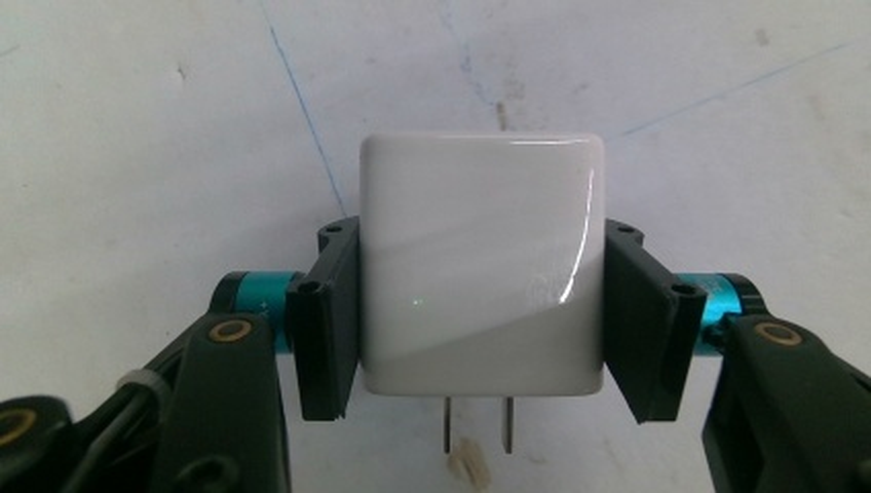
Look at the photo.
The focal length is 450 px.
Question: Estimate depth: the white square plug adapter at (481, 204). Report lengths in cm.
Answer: about 8.9cm

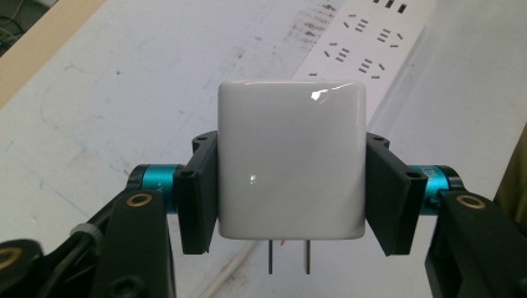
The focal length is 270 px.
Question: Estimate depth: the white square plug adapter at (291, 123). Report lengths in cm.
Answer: about 8.8cm

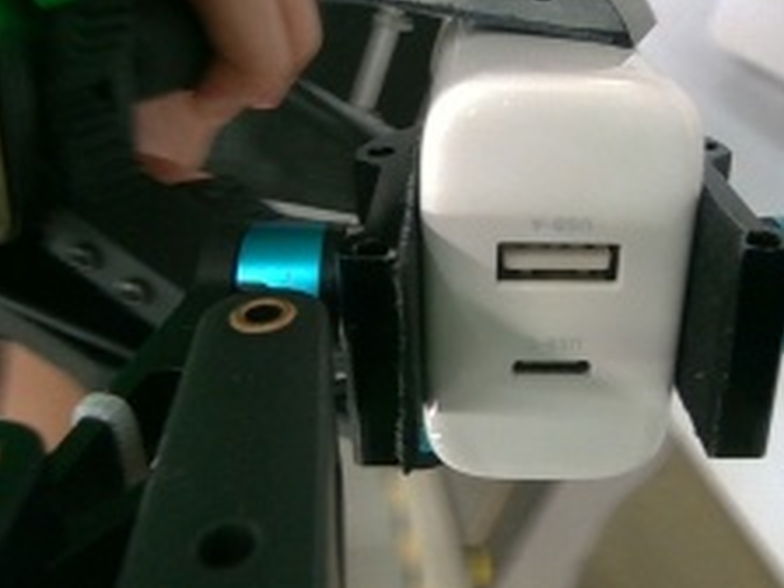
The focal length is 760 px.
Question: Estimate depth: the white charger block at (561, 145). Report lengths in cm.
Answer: about 8.7cm

